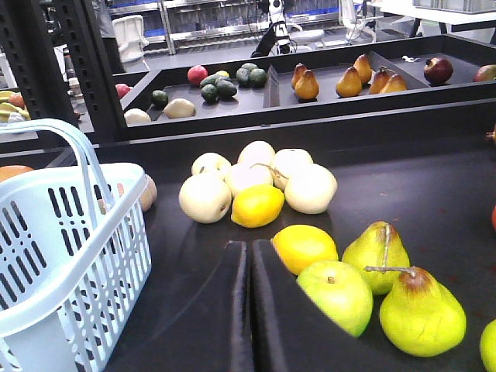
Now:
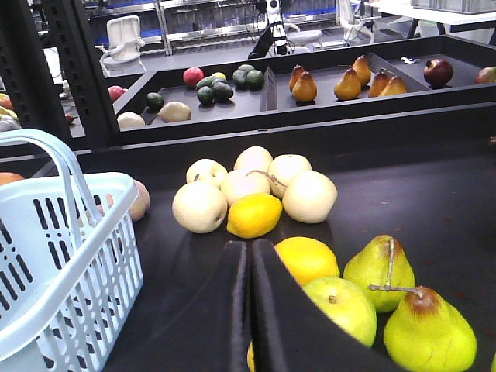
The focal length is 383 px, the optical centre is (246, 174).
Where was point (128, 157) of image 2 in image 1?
[135, 152]
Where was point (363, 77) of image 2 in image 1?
[364, 76]
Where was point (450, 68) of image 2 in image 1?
[450, 66]
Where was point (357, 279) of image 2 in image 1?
[355, 262]
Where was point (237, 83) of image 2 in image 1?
[240, 81]
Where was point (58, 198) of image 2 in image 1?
[71, 187]
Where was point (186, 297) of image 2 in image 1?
[192, 281]
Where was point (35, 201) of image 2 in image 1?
[49, 190]
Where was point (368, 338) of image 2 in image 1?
[364, 315]
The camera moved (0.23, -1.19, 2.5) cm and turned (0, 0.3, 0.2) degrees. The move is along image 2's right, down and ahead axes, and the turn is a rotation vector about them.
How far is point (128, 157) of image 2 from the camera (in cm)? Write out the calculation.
Match in image 1: (135, 152)
Lens distortion: small
Without the rotation = (135, 152) rotated by (0, -0.3, -0.2) degrees = (133, 152)
Disparity in x = 133 - 128 = 5 px, too small to triangulate
Depth by eye ≈ 81.5 cm
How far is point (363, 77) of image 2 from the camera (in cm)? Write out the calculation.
Match in image 1: (364, 76)
Lens distortion: small
Without the rotation = (364, 76) rotated by (0, -0.3, -0.2) degrees = (361, 76)
Disparity in x = 361 - 363 = -2 px, too small to triangulate
Depth by eye ≈ 119.2 cm
